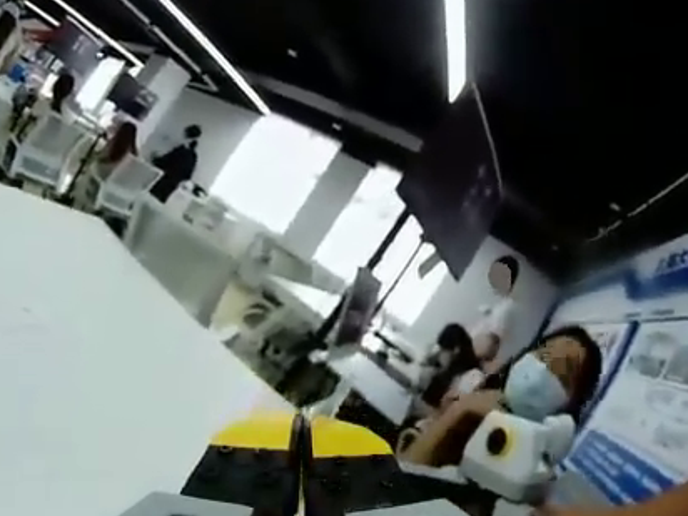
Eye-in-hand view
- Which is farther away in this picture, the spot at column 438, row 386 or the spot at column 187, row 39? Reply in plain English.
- The spot at column 187, row 39 is more distant.
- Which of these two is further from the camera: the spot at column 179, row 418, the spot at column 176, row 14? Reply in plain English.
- It's the spot at column 176, row 14.
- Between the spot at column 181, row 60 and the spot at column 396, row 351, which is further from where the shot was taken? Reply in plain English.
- Farther: the spot at column 181, row 60
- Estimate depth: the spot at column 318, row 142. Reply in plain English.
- The camera is 17.0 feet from the spot at column 318, row 142.
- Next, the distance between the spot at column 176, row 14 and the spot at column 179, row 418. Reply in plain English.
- About 14.0 feet.
